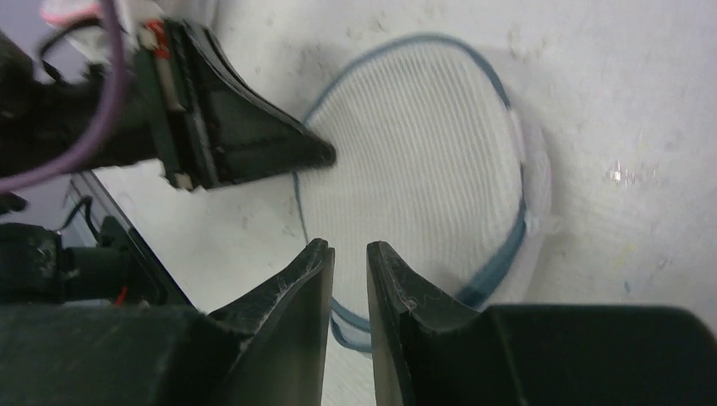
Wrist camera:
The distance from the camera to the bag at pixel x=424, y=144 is 0.199 m.
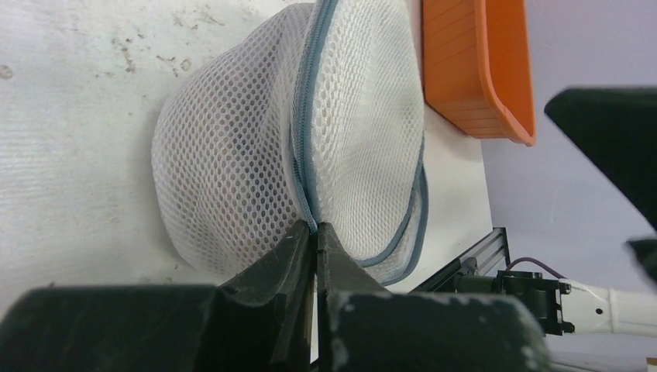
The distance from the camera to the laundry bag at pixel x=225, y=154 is 0.155 m.
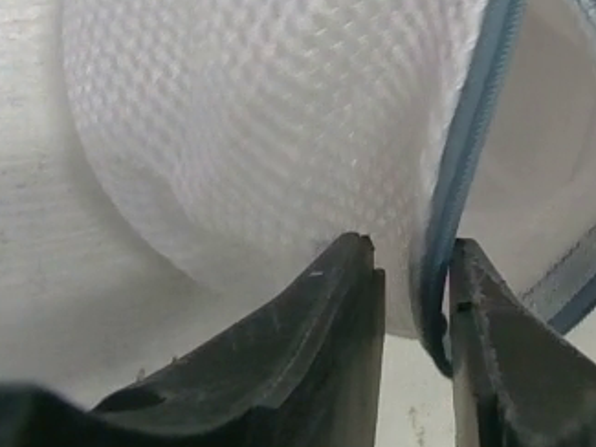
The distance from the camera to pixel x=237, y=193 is 0.161 m.
